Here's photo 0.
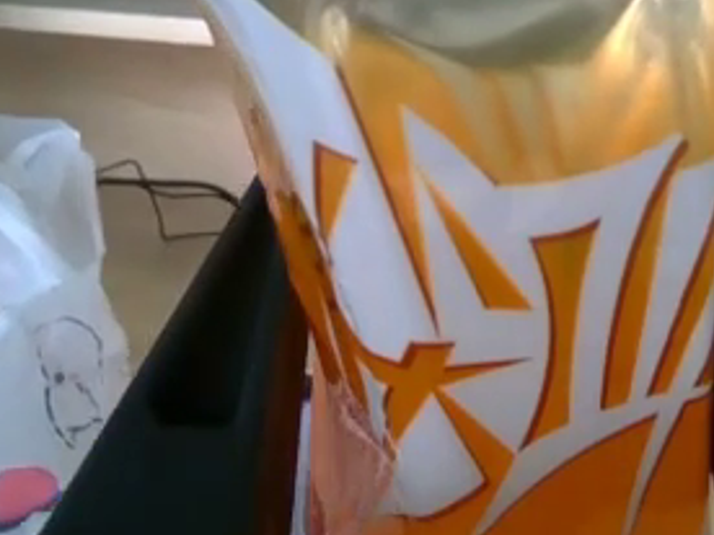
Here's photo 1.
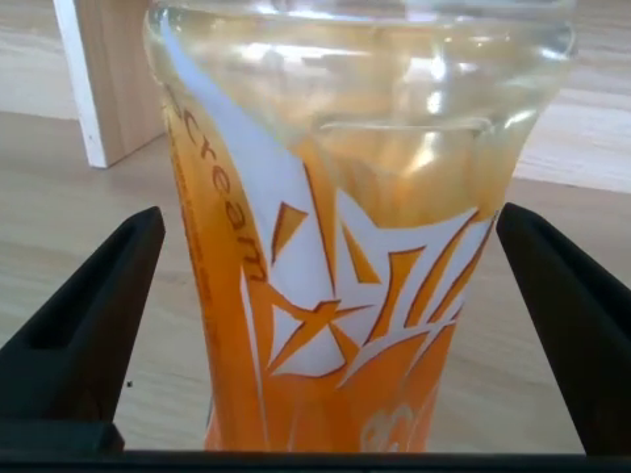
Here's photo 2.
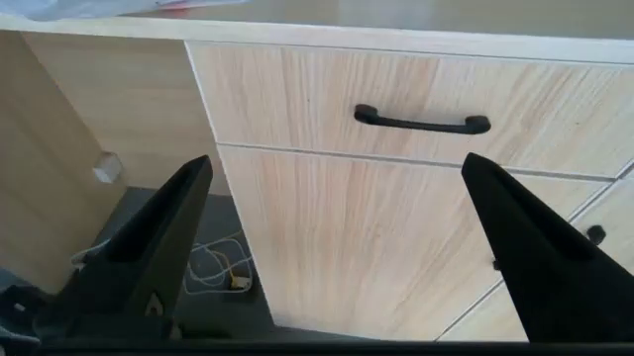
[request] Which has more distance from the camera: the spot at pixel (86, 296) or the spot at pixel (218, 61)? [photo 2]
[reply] The spot at pixel (218, 61)
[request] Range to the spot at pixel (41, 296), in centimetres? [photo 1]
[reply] 22.1 centimetres
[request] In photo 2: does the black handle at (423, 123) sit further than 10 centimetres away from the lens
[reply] Yes
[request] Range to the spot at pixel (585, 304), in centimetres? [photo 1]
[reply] 8.7 centimetres
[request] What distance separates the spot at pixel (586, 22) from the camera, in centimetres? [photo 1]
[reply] 32.3 centimetres
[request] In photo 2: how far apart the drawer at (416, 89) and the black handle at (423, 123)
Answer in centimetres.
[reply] 3.4 centimetres
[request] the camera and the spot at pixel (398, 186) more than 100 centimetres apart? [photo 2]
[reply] No
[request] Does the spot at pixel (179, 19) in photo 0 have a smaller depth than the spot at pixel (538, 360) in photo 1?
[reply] No
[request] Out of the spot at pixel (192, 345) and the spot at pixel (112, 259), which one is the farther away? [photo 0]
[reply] The spot at pixel (112, 259)
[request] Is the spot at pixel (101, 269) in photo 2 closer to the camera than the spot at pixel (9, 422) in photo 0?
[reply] Yes
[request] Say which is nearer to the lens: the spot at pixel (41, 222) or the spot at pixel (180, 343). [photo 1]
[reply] The spot at pixel (180, 343)
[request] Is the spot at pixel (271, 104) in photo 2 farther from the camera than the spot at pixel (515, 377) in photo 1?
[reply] Yes
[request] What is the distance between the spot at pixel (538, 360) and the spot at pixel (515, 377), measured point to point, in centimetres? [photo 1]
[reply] 1.8 centimetres
